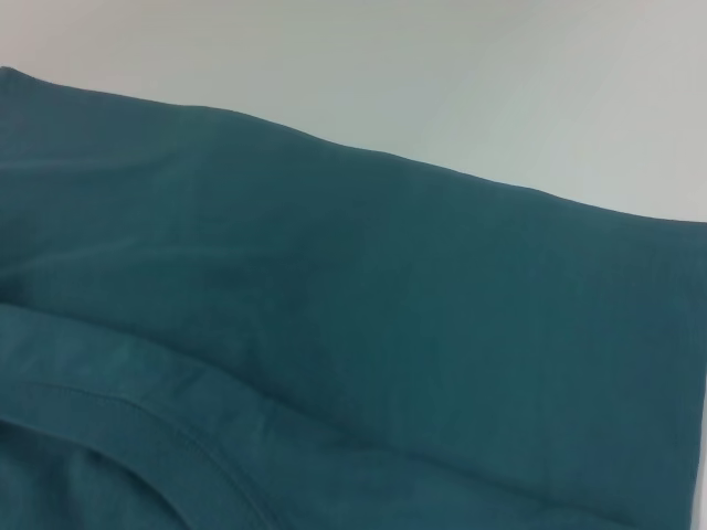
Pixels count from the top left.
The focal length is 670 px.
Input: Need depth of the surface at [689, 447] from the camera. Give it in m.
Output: That's 0.298 metres.
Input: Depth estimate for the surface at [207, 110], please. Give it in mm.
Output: Around 491 millimetres.
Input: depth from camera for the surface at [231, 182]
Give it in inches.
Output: Close to 17.1 inches.
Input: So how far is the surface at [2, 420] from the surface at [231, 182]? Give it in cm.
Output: 19.1 centimetres
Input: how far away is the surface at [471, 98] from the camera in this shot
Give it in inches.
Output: Depth: 19.0 inches.
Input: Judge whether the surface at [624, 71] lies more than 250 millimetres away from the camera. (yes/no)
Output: Yes
